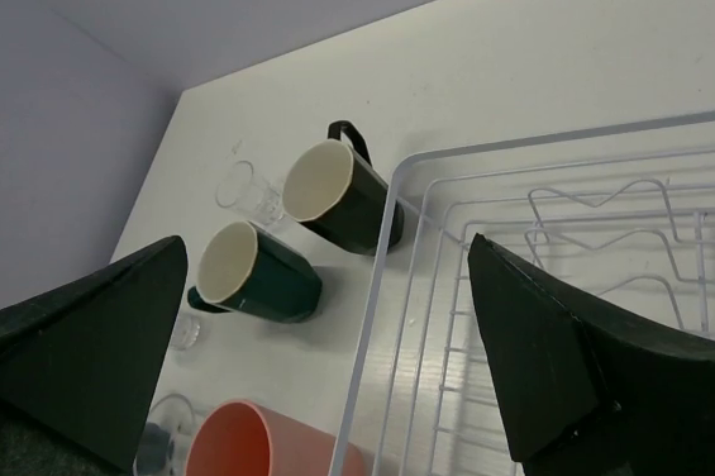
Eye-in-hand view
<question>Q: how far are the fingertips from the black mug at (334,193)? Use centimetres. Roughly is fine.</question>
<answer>28 centimetres.</answer>
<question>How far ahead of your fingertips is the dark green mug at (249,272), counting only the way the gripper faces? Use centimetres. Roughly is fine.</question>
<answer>14 centimetres.</answer>
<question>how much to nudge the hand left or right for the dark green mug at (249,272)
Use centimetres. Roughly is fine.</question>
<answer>Left by 8 centimetres.</answer>
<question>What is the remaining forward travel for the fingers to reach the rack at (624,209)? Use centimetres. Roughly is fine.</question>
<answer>15 centimetres.</answer>
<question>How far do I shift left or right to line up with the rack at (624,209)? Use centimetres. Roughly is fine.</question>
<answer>Right by 22 centimetres.</answer>
